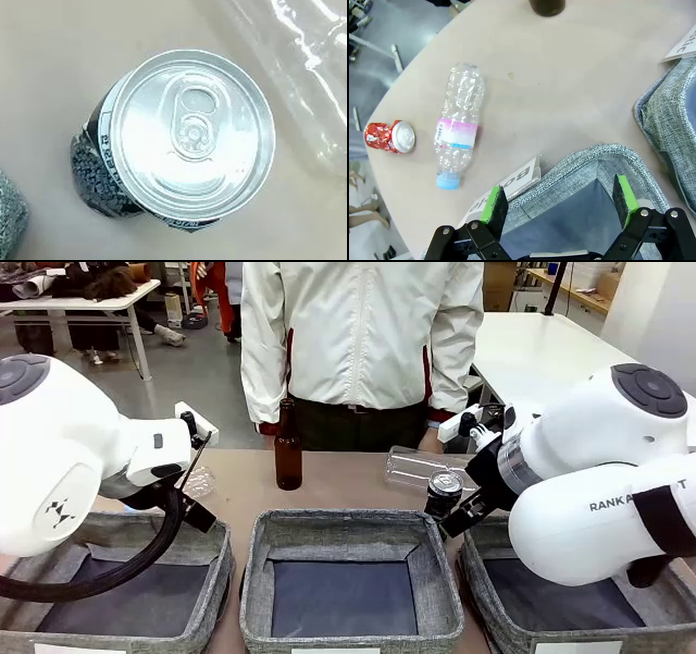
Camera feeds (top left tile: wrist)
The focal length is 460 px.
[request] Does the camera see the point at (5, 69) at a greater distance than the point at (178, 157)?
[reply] yes
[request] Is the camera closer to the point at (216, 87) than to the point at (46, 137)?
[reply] yes
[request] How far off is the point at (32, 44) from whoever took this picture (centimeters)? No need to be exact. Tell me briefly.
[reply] The z-distance from the camera to the point at (32, 44) is 27 centimeters.
